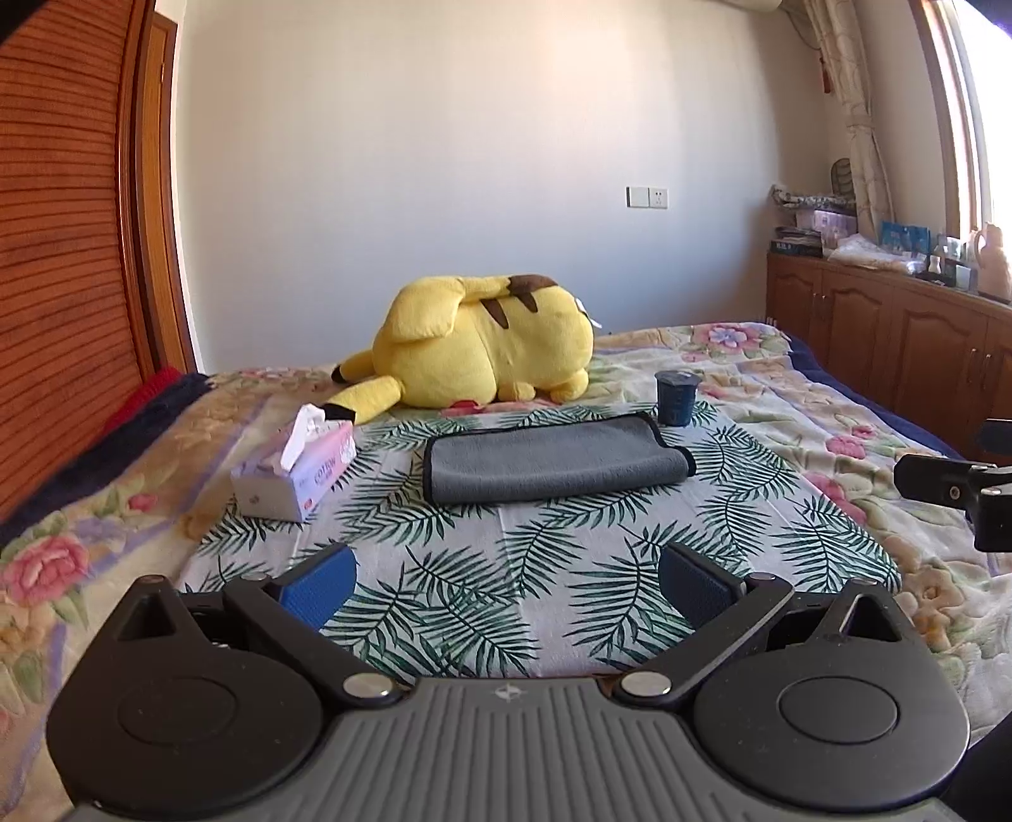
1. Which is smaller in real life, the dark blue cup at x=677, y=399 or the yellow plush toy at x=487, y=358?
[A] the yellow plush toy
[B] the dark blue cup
B
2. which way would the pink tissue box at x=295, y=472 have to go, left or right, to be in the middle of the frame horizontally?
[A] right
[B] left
A
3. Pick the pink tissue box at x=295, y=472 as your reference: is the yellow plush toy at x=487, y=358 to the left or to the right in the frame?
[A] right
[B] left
A
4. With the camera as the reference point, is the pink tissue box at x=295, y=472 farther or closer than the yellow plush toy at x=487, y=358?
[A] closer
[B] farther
A
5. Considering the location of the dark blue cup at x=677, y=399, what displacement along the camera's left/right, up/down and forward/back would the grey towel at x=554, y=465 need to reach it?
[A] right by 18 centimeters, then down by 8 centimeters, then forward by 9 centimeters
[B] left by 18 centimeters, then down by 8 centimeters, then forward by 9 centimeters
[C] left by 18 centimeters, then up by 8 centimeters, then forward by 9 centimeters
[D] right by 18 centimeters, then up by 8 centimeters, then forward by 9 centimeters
D
